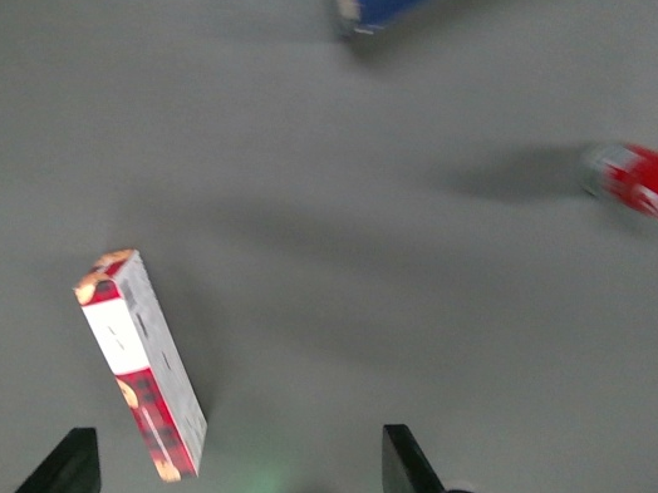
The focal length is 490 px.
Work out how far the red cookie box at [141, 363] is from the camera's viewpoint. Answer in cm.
around 47.2cm

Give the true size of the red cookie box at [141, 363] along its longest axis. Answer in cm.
around 25.3cm

